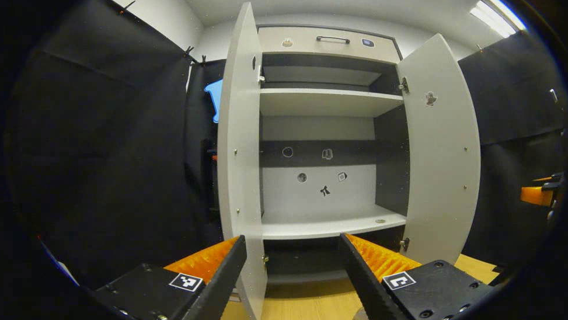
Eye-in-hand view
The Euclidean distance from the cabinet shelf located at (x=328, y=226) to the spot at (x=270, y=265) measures 27.8 cm.
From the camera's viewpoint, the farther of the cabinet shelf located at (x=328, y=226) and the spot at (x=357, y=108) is the spot at (x=357, y=108).
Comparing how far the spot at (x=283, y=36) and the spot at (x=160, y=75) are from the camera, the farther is the spot at (x=160, y=75).
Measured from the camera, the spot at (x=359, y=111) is 63.2 cm away.
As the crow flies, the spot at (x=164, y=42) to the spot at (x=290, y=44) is 74.7 cm.
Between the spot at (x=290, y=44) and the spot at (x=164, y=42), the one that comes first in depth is the spot at (x=290, y=44).
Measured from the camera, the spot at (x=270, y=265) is 57.1 cm away.
